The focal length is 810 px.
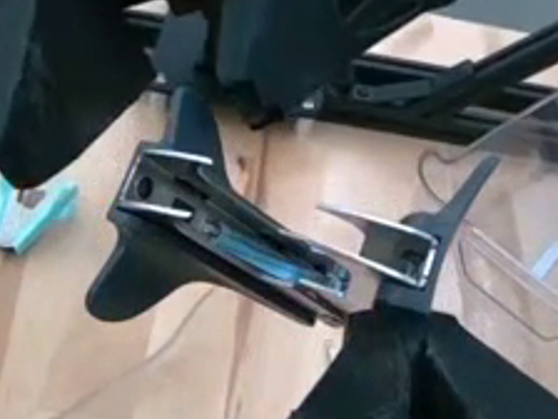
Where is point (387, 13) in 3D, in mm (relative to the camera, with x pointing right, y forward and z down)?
(23, 168, -41)

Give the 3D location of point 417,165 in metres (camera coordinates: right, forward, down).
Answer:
(0.103, 0.589, -0.032)

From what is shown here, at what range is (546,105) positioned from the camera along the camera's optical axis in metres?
0.582

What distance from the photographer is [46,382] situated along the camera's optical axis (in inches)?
16.70

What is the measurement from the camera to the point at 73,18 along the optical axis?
16.3 cm

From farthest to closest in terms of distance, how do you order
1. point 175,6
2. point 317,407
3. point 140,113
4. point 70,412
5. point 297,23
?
1. point 140,113
2. point 70,412
3. point 175,6
4. point 297,23
5. point 317,407

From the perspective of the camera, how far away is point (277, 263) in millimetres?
127

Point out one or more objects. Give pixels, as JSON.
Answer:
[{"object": "thin chrome prong", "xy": [394, 248]}]

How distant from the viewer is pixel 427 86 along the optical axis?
60.4 centimetres

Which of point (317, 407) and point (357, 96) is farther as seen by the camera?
point (357, 96)

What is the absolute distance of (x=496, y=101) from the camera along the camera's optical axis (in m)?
0.615

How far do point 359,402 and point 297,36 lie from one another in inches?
2.87

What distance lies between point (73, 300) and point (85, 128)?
326 mm

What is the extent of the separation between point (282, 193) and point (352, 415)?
47.6 centimetres

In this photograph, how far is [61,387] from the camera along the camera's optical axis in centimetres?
42.4

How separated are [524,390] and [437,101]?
0.531 metres

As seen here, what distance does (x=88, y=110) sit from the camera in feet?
0.516
